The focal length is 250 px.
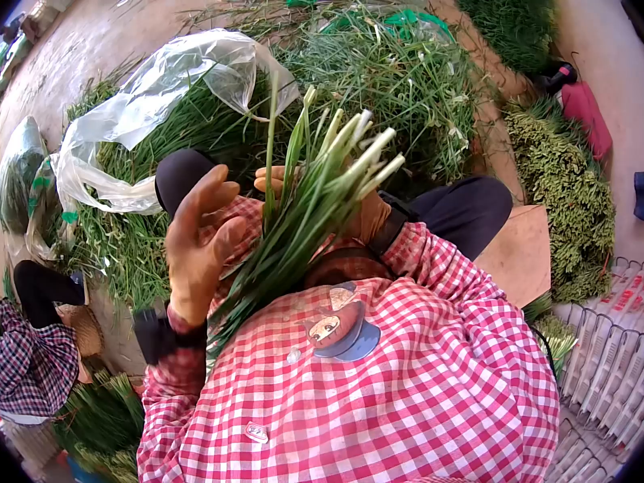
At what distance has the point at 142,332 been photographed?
193 mm

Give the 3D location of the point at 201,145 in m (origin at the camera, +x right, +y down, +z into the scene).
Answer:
(-0.294, -0.230, 0.521)

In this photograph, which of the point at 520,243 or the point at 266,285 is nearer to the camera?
the point at 266,285

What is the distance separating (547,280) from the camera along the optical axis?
1.762 ft

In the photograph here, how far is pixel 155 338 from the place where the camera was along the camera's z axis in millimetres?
203

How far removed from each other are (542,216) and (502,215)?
375mm

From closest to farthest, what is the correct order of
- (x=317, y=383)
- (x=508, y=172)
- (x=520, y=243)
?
(x=317, y=383) → (x=520, y=243) → (x=508, y=172)

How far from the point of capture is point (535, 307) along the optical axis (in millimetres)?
674

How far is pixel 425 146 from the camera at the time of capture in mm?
546

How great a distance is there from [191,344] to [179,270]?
0.10 meters

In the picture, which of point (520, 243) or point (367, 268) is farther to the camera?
point (520, 243)

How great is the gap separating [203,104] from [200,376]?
1.852 feet

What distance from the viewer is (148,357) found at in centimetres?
20.5

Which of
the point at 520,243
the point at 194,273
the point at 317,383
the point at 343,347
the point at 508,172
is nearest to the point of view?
the point at 317,383

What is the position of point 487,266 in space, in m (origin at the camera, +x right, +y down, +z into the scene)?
(0.401, 0.065, 0.506)

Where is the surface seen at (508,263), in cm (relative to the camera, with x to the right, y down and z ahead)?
(48.3, 6.2, 51.4)

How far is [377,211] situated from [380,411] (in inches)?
8.91

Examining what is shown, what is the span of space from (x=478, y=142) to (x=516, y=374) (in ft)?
3.02

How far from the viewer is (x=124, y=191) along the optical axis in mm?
427

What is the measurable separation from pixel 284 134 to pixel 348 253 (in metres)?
0.39

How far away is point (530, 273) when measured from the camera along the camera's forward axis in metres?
0.53

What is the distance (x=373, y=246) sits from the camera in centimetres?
31.5
